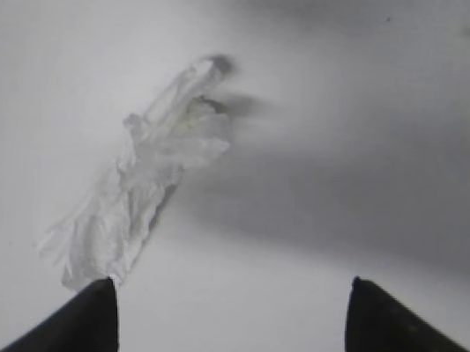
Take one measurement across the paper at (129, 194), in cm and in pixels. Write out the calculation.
Physical size ~ 9.4 cm
Opposite edges: (62, 281), (222, 75)
Size in pixels = sqrt((222 - 62)**2 + (281 - 75)**2) = 261 px
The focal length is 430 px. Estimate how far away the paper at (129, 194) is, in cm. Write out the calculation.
Depth = focal length * physical size / size in pixels = 430 * 9.4 / 261 = 15.5 cm
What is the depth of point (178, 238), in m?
0.173
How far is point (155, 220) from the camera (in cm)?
17.2
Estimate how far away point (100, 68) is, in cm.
16.2
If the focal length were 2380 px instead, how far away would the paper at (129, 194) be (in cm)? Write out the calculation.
Depth = focal length * physical size / size in pixels = 2380 * 9.4 / 261 = 85.7 cm
